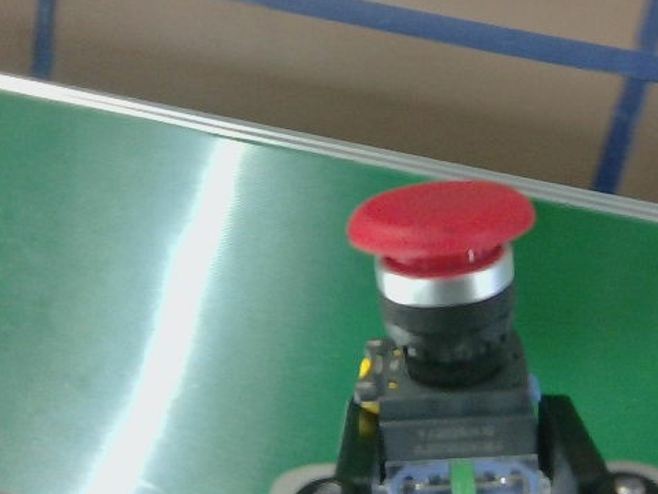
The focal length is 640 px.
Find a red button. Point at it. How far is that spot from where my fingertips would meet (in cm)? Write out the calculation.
Where the fingertips would meet: pixel (459, 437), depth: about 16.0 cm
Red button: pixel (438, 229), depth: about 13.1 cm
Forward = object depth - fingertip depth = 13.1 - 16.0 = -2.9 cm
Right of the fingertips: about -0.6 cm
Down from the fingertips: about -5.4 cm
Distance = sqrt(forward^2 + right^2 + down^2) = sqrt((-2.9)^2 + (-0.6)^2 + (-5.4)^2) = 6.2 cm
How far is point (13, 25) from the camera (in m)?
0.264
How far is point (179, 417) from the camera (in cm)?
21.1
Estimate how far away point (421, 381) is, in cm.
13.9
